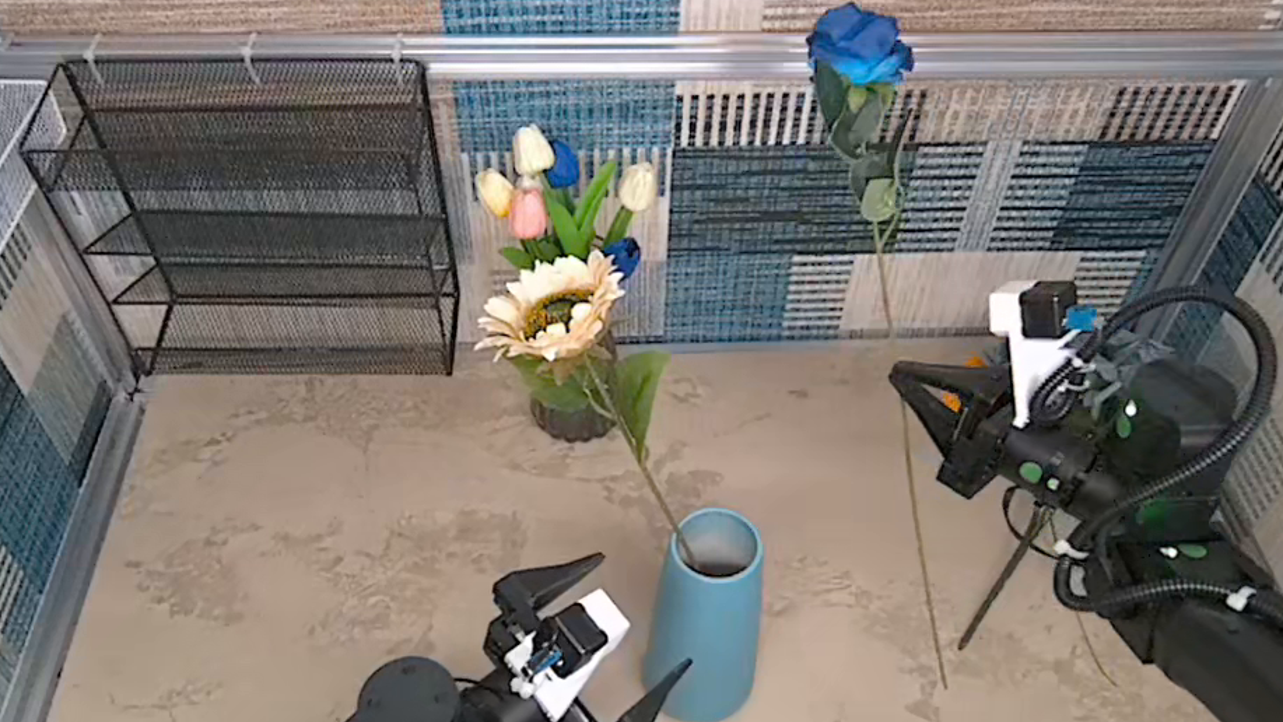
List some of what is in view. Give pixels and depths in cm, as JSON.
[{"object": "black wire shelf rack", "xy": [231, 216], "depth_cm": 113.0}]
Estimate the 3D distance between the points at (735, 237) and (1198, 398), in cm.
62.2
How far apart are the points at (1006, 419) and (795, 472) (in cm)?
44.3
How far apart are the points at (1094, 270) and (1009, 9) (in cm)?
36.7
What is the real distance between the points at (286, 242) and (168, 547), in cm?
34.8
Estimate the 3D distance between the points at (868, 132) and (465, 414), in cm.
58.9
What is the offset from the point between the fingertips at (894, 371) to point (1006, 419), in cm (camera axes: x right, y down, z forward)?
5.0, 3.8, -8.8
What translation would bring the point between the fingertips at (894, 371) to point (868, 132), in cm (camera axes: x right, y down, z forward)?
-3.6, -16.0, -6.4
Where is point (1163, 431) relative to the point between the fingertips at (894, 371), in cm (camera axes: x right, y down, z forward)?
11.3, 4.8, -16.5
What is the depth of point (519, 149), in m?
0.94
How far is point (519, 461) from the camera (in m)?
1.14
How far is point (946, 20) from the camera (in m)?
0.98
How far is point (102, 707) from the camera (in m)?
0.95
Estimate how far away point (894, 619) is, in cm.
101.9
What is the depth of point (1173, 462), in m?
0.62
